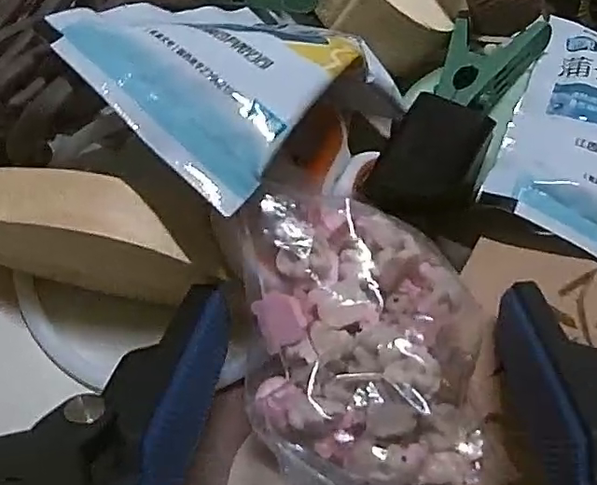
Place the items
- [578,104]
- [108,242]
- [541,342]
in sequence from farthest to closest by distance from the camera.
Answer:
1. [578,104]
2. [108,242]
3. [541,342]

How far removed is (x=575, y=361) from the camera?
0.284 feet

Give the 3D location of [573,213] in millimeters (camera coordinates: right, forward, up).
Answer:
(67, 129, 6)

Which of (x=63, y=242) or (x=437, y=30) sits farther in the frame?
(x=437, y=30)

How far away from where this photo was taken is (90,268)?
12.4 cm

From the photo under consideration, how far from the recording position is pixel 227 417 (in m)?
0.13

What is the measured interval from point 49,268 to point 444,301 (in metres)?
0.09

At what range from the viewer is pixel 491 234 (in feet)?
0.44

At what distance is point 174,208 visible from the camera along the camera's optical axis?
0.400 ft

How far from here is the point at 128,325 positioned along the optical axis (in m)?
0.13

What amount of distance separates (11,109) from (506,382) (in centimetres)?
12.0

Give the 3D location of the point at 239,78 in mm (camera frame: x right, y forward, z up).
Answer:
(-13, 115, 33)

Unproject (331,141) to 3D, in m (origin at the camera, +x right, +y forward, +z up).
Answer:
(0.008, 0.139, 0.025)

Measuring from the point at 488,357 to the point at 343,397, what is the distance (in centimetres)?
3.0

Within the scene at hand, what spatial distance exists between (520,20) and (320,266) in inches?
4.36

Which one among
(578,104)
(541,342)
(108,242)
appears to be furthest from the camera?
(578,104)

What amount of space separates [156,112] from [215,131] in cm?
1.3

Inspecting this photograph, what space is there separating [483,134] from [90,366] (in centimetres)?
11.2

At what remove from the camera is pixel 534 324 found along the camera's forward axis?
0.10 meters

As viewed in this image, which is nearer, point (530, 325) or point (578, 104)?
point (530, 325)

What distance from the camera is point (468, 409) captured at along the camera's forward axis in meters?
0.10

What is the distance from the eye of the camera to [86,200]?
11.8 cm
